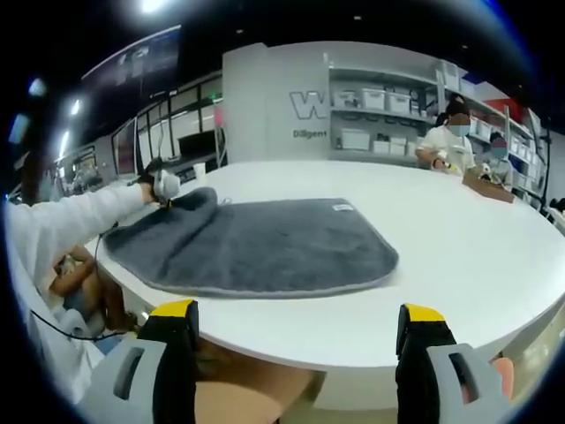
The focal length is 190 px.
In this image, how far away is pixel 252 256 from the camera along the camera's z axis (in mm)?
300

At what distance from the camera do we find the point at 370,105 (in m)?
1.730

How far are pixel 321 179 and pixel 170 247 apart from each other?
1.983 ft

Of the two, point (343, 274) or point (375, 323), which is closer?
point (375, 323)

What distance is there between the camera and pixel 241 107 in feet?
8.103

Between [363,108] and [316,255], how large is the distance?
2.144m

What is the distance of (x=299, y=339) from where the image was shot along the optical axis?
0.174 metres

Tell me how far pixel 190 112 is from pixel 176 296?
4333mm

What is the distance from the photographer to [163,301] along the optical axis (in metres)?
0.211

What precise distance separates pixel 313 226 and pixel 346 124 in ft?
8.587

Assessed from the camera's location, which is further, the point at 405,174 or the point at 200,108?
the point at 200,108

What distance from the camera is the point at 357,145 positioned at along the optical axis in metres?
2.233

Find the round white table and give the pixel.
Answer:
(460,256)

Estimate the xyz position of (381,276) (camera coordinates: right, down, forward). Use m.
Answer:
(0.127, 0.079, 0.237)

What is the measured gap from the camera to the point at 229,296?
0.762 feet

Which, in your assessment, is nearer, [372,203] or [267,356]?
[267,356]

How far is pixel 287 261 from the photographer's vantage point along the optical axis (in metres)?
0.288

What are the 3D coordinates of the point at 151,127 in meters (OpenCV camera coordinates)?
(-3.750, -2.469, 3.439)
